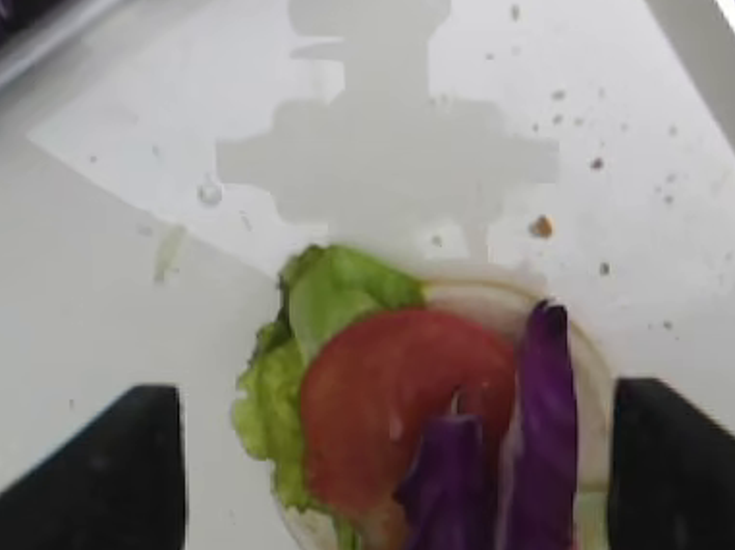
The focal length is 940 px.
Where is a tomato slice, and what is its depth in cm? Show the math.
Position in the image: (392, 373)
Edges: (307, 441), (513, 359)
Size in pixels = sqrt((513 - 307)**2 + (441 - 359)**2) = 222 px
Actual size ~ 5.2 cm
Distance = focal length * actual size / size in pixels = 940 * 5.2 / 222 = 22.0 cm
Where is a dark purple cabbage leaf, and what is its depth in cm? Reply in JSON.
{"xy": [448, 493], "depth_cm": 21.1}
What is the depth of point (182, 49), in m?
0.233
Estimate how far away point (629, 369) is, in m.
0.252
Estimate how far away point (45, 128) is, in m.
0.237
